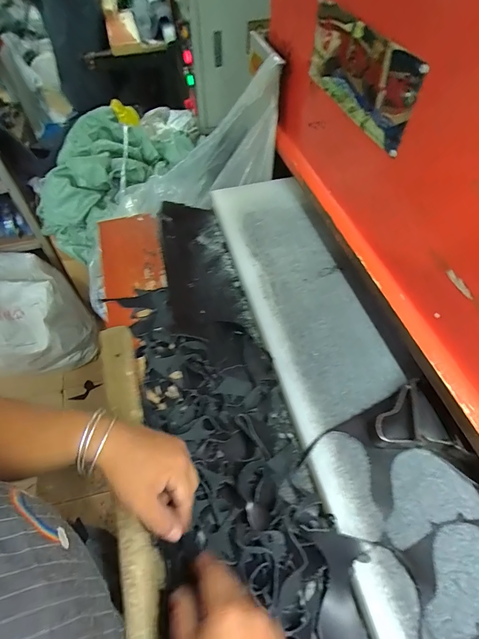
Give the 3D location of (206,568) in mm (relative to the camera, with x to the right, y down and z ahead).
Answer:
(-28, 212, 297)

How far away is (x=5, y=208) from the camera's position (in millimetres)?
1366

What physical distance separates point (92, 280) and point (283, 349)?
0.622 metres

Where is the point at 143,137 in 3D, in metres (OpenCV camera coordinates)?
(-0.317, -0.596, 1.146)

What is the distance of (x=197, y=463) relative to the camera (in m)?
0.426

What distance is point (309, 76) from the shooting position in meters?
0.617

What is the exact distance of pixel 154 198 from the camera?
3.018ft

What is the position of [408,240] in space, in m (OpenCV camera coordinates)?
(0.228, -0.106, 0.471)

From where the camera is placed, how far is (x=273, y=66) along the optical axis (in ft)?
2.118

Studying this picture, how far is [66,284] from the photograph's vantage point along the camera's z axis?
61.13 inches

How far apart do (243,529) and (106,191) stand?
1.091 metres

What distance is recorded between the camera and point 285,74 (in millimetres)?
644

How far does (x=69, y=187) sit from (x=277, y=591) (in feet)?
3.734

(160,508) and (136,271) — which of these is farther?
(136,271)

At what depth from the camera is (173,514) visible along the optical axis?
1.150 ft

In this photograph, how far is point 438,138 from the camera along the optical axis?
0.387 m

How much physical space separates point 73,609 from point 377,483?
33.6cm

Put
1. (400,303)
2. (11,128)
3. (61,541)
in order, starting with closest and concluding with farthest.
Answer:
1. (61,541)
2. (400,303)
3. (11,128)

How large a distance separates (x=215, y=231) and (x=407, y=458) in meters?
0.523

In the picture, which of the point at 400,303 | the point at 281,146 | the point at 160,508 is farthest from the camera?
the point at 281,146

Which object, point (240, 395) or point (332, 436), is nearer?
point (332, 436)

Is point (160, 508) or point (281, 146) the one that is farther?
point (281, 146)

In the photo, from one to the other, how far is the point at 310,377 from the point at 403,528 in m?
0.205
